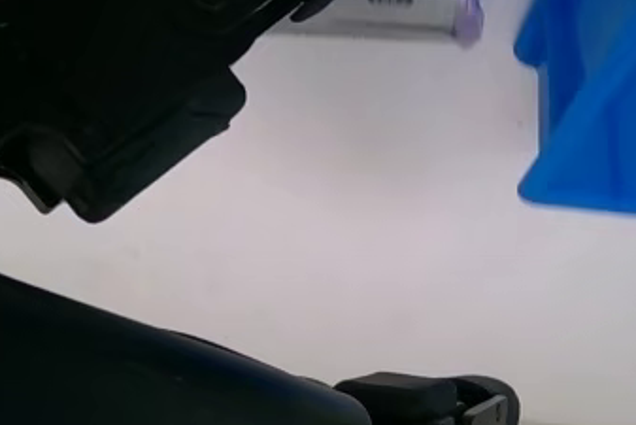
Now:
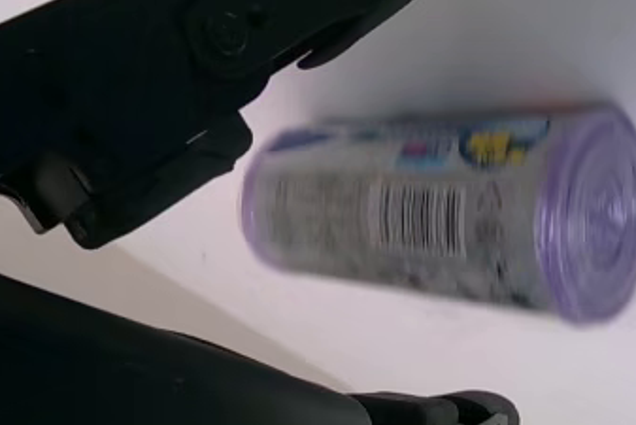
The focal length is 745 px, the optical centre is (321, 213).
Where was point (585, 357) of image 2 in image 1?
[473, 318]
